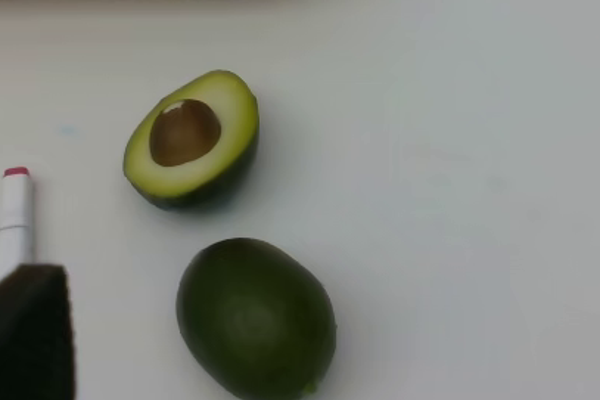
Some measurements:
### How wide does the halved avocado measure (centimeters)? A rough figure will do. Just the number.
7

